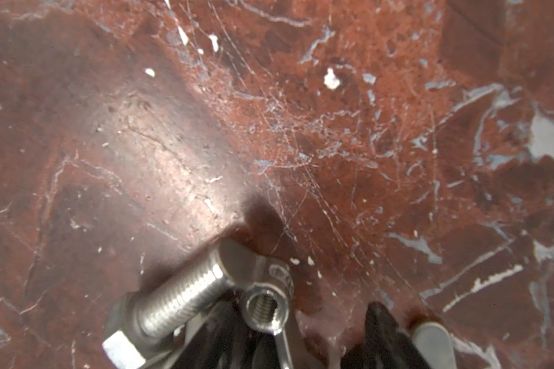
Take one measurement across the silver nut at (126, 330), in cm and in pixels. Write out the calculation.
Actual size ≈ 2.3 cm
Opposite edges: (109, 310), (153, 361)
Apparent size = √((153 − 109)² + (361 − 310)²) = 67 px
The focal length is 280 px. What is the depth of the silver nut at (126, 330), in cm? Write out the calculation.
Depth = focal length × actual size / apparent size = 280 × 2.3 / 67 = 9.6 cm
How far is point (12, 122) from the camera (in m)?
0.107
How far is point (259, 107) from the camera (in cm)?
9.9
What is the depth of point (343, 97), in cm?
9.7
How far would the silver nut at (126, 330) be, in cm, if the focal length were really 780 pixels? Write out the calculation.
Depth = focal length × actual size / apparent size = 780 × 2.3 / 67 = 26.8 cm
